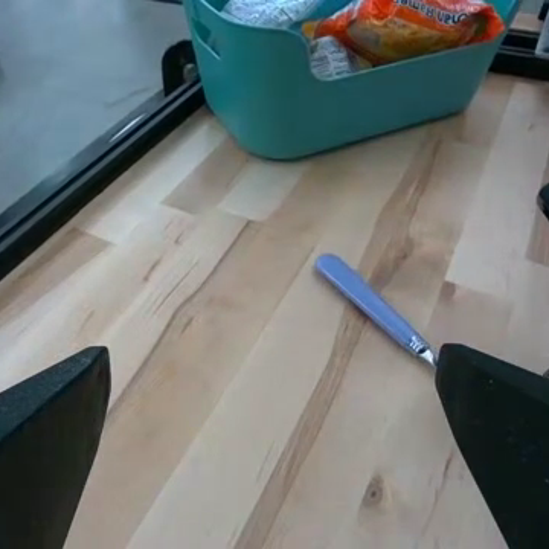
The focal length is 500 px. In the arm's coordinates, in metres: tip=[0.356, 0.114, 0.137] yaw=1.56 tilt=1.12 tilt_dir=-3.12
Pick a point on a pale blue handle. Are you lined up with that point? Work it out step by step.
Pale blue handle: pixel (366, 302)
Spot straight below the gripper: below the image
Gap right in the image ≈ 0.066 m
Gap up in the image ≈ 0.141 m
Image right, in the arm's axes = (cos(yaw), sin(yaw)) = (cos(1.56), sin(1.56)) = (0.011, 1.000)
Image up, in the arm's axes = (-sin(yaw), cos(yaw)) = (-1.000, 0.011)
Move = gap right · image right + gap up · image up = 0.066 · (0.011, 1.000) + 0.141 · (-1.000, 0.011) = (-0.140, 0.068) m
New position = tip + move = (0.356, 0.114) + (-0.140, 0.068) = (0.216, 0.182) m
Distance to move = √((-0.140)² + 0.068²) = 0.156 m
Lined up (within 0.02 m)? 0.156 ≥ 0.02, so no
